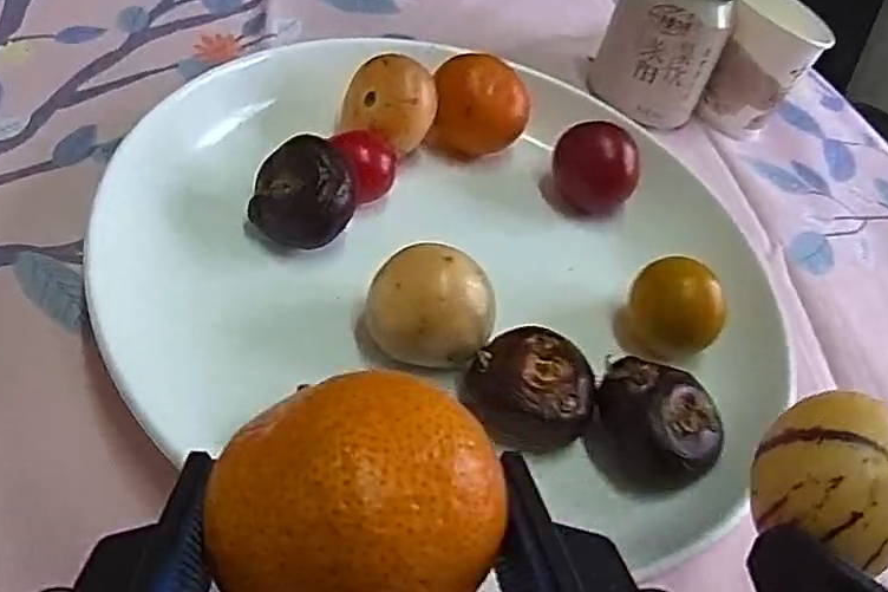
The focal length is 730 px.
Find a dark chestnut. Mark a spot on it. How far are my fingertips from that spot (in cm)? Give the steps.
Where the fingertips would meet: pixel (351, 483), depth ≈ 13.1 cm
Dark chestnut: pixel (300, 205), depth ≈ 25.1 cm
Ahead = object depth − fingertip depth = 25.1 − 13.1 = 12.0 cm
Right of the fingertips ≈ -1.8 cm
Down from the fingertips ≈ -6.6 cm
Distance = √(ahead² + right² + down²) = √(12.0² + (-1.8)² + (-6.6)²) = 13.8 cm
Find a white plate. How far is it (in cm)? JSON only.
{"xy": [208, 327], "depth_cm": 23.4}
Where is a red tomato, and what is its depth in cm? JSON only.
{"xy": [595, 156], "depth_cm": 28.9}
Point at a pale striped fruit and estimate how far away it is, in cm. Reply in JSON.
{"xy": [837, 466], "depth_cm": 11.1}
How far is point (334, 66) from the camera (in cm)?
31.4
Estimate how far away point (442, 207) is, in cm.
29.8
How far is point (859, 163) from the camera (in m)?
0.390
